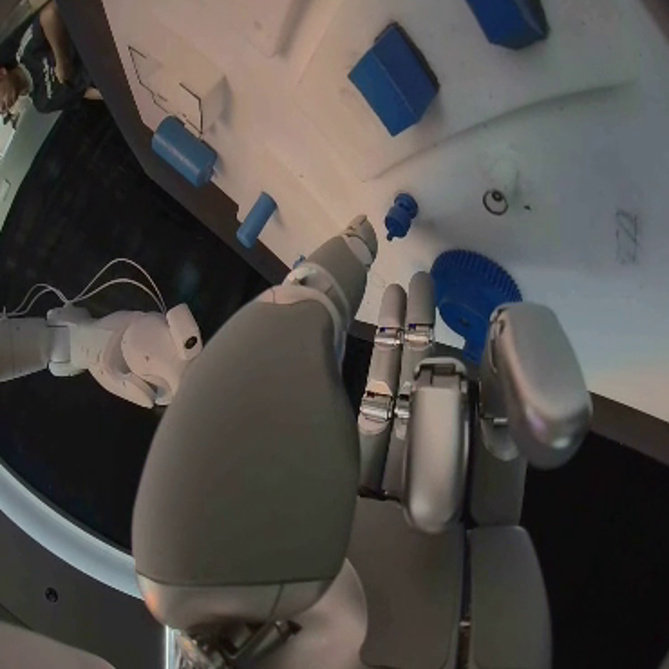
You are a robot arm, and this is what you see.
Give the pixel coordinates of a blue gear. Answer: (474, 293)
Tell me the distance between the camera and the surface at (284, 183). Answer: 7.0 inches
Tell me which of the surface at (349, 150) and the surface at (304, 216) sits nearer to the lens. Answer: The surface at (349, 150)
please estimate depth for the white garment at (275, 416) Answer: Not in frame
